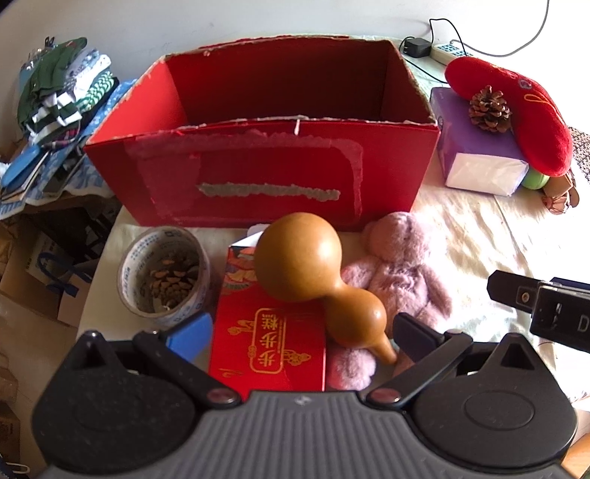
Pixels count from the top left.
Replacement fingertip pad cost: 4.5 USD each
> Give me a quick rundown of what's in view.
A cloth-covered table holds a large open red box, with a gourd, a pink plush toy, a red packet with gold print and a round container of small brown pieces in front of it. Behind on the right are a red plush item, a pine cone and a purple and white package, and there's a pile of folded fabric and other clutter on the left. The black gripper is at the bottom edge, and another black device pokes in from the right.
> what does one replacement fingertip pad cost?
One replacement fingertip pad costs 4.5 USD.
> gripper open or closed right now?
Open
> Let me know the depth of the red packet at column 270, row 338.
Approximately 17.8 centimetres
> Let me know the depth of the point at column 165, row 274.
Approximately 20.2 centimetres
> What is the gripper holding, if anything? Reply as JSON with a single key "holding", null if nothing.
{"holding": null}
